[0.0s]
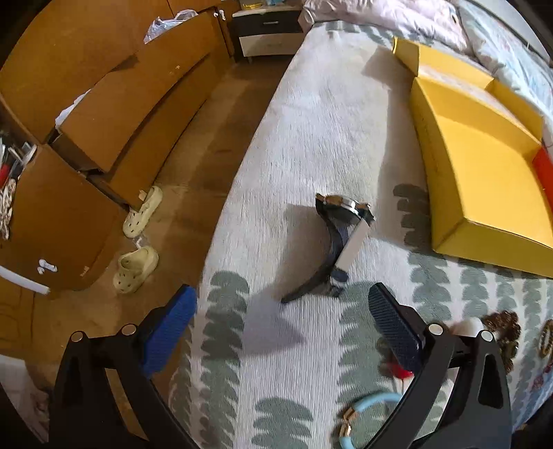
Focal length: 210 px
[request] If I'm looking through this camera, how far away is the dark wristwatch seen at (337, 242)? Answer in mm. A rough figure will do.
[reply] 153 mm
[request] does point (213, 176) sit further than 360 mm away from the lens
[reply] yes
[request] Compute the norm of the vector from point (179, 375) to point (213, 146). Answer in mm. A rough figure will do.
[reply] 888 mm
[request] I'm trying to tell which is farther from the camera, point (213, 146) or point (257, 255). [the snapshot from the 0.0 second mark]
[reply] point (213, 146)
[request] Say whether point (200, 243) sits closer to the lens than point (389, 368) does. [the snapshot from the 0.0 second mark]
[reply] no
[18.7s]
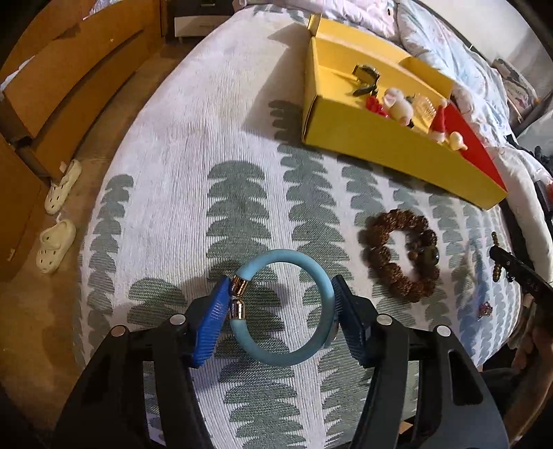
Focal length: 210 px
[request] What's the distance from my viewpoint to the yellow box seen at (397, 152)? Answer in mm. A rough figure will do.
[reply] 177 mm
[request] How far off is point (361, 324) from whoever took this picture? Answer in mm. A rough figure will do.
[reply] 70 mm
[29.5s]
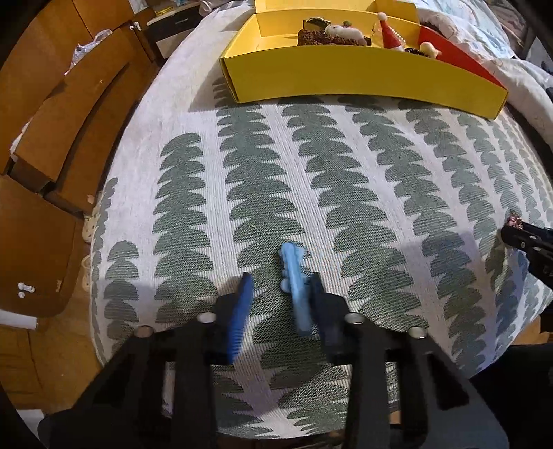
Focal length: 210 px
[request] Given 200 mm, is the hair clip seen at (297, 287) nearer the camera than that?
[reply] yes
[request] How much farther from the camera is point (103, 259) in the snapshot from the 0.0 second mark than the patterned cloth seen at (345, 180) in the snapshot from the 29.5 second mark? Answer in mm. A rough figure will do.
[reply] 521 mm
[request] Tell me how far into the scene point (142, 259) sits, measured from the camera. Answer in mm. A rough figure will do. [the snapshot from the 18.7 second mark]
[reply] 128 mm
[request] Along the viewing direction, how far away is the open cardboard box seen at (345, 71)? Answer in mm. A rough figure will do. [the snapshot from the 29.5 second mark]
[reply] 146 mm
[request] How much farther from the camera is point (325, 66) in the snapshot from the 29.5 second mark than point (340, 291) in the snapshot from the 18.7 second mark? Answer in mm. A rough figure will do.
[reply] 45 mm
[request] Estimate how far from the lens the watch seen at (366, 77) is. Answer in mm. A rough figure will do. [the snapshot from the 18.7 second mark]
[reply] 261 mm
